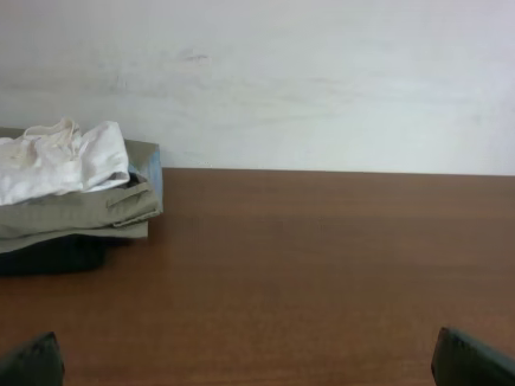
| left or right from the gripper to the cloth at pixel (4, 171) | Left |
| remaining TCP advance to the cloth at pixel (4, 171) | 319 millimetres |
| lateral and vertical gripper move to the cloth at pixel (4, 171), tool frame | 267 millimetres to the left / 67 millimetres down |
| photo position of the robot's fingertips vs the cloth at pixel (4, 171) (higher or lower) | Lower |
